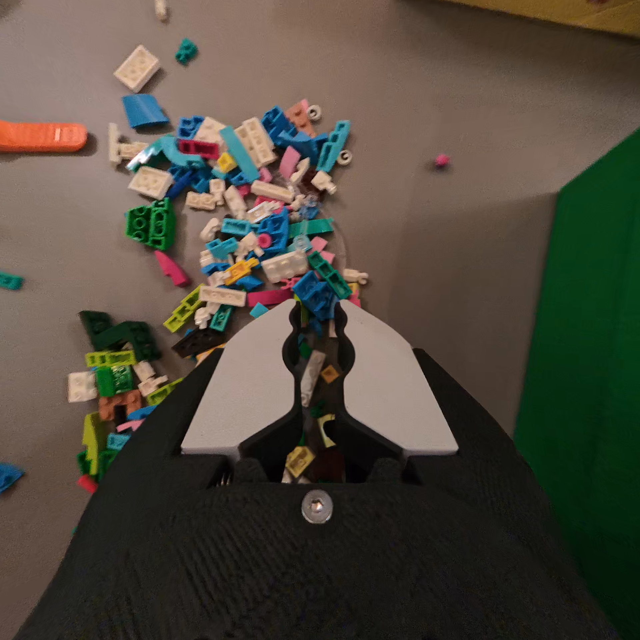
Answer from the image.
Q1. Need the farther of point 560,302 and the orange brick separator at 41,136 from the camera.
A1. The orange brick separator at 41,136, it's more distant.

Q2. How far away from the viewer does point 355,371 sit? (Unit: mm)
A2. About 85 mm from the camera.

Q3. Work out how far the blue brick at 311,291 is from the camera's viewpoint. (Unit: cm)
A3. Close to 14.8 cm.

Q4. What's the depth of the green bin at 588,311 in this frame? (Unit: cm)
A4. Maybe 11.9 cm.

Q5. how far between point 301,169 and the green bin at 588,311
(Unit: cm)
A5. Looks like 15.9 cm.

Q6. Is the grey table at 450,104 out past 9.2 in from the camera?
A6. no

